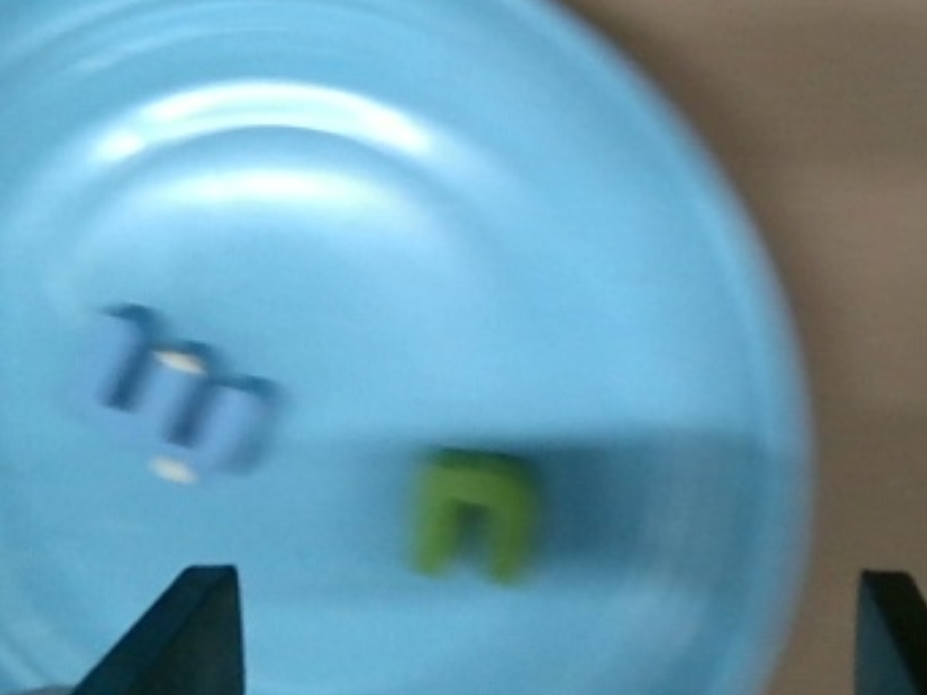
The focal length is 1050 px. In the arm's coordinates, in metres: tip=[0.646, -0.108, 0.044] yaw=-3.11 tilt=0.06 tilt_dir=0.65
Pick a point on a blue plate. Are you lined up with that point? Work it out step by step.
Blue plate: at (285, 114)
Going straight down, the gripper lands at: (573, 521)
Gap right in the picture ≈ -0.052 m
Gap up in the picture ≈ 0.081 m
Picture right, in the arm's axes = (cos(yaw), sin(yaw)) = (cos(-3.11), sin(-3.11)) = (-1.000, -0.032)
Picture up, in the arm's axes = (-sin(yaw), cos(yaw)) = (0.032, -1.000)
Move = gap right × picture right + gap up × picture up = -0.052 × (-1.000, -0.032) + 0.081 × (0.032, -1.000) = (0.055, -0.079) m
Goal = tip + move = (0.646, -0.108) + (0.055, -0.079) = (0.701, -0.187) m
Length of the move = √(0.055² + (-0.079)²) = 0.096 m
Lined up (within 0.02 m)? 0.096 ≥ 0.02, so no
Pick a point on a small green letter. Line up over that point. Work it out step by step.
Small green letter: at (474, 509)
Going straight down, the gripper lands at: (573, 521)
Gap right in the picture ≈ -0.020 m
Gap up in the picture ≈ 0.003 m
Picture right, in the arm's axes = (cos(yaw), sin(yaw)) = (cos(-3.11), sin(-3.11)) = (-1.000, -0.032)
Picture up, in the arm's axes = (-sin(yaw), cos(yaw)) = (0.032, -1.000)
Move = gap right × picture right + gap up × picture up = -0.020 × (-1.000, -0.032) + 0.003 × (0.032, -1.000) = (0.020, -0.002) m
Goal = tip + move = (0.646, -0.108) + (0.020, -0.002) = (0.666, -0.110) m
Length of the move = √(0.020² + (-0.002)²) = 0.02010 m
Lined up before the move (within 0.02 m)? 0.02010 ≥ 0.02, so no
